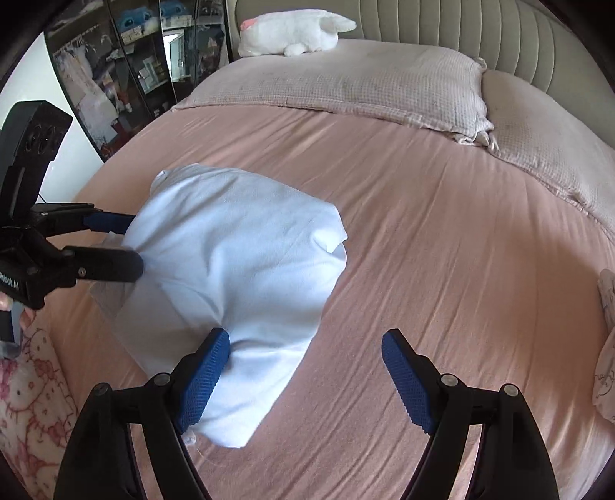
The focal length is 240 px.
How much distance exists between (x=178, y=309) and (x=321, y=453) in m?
0.114

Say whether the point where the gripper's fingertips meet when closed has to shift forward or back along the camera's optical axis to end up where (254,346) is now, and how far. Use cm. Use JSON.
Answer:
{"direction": "back", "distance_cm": 2.2}

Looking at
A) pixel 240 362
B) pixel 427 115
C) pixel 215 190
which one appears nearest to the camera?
pixel 240 362

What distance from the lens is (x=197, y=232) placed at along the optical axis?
118mm

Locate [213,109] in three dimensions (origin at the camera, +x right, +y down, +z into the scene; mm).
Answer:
(-197, -336, 391)

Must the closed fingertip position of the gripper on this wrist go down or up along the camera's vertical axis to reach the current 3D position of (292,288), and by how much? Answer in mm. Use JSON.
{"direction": "up", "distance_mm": 26}

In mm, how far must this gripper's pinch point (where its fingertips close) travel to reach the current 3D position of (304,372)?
27

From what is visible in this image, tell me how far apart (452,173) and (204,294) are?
253 mm

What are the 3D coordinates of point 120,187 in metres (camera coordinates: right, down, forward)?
(-0.323, -0.140, 0.298)

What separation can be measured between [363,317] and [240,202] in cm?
10.1

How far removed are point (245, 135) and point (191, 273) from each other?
10.54 inches

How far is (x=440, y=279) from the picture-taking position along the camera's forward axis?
0.150 m

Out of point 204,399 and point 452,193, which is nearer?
point 204,399

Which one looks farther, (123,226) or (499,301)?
(123,226)

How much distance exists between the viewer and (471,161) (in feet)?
0.698

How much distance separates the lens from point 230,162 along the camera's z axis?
0.263 metres

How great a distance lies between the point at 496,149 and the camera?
8.24 inches

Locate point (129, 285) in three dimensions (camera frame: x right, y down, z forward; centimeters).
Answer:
(-10.8, 1.1, 11.4)

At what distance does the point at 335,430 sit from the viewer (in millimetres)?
113

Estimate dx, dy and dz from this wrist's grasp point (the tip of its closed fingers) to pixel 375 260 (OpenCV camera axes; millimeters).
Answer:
(48, -42, 36)

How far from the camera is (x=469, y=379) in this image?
113mm

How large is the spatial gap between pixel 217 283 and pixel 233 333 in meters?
0.027

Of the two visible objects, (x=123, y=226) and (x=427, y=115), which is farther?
(x=427, y=115)

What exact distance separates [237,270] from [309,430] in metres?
0.100

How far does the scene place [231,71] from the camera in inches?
15.49

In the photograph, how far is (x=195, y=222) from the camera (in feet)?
0.391

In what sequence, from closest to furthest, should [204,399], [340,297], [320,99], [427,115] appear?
[204,399] < [340,297] < [427,115] < [320,99]
